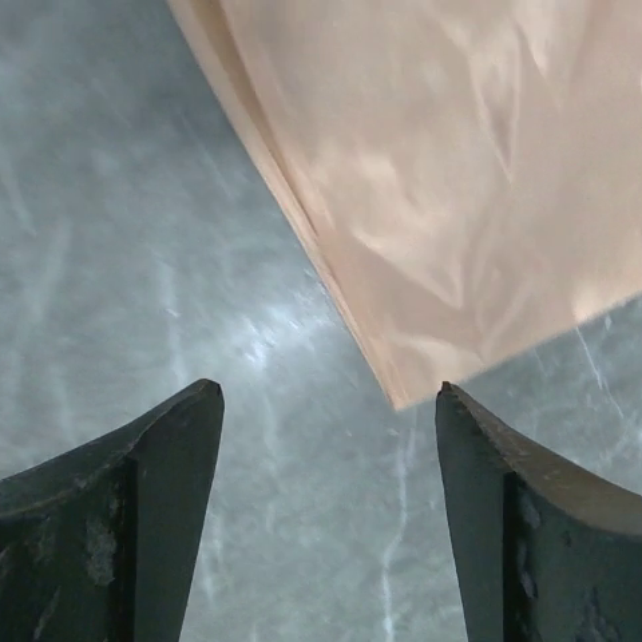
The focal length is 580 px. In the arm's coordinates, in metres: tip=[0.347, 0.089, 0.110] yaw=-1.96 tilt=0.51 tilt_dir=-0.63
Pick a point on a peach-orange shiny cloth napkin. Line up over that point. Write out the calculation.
Peach-orange shiny cloth napkin: pixel (519, 153)
Spot straight below the gripper: (305, 273)
Offset right in the image ≈ 0.088 m
Offset up in the image ≈ 0.049 m
Image right, in the arm's axes = (cos(yaw), sin(yaw)) = (cos(-1.96), sin(-1.96)) = (-0.379, -0.925)
Image up, in the arm's axes = (-sin(yaw), cos(yaw)) = (0.925, -0.379)
Move = offset right × image right + offset up × image up = 0.088 × (-0.379, -0.925) + 0.049 × (0.925, -0.379) = (0.012, -0.100) m
Goal = tip + move = (0.347, 0.089) + (0.012, -0.100) = (0.359, -0.011) m
Length of the move = √(0.012² + (-0.100)²) = 0.101 m
Lined up already (within 0.02 m)? 0.101 ≥ 0.02, so no
